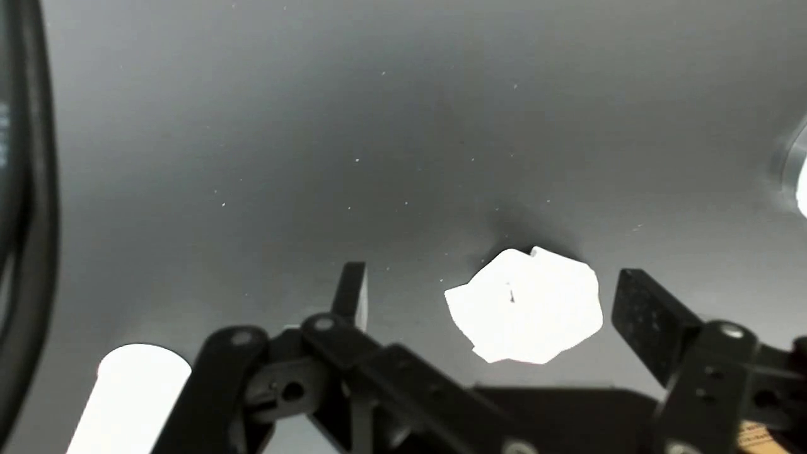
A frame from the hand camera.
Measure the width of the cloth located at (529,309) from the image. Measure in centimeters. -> about 14.6 cm
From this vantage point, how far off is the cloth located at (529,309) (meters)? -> about 0.462 m
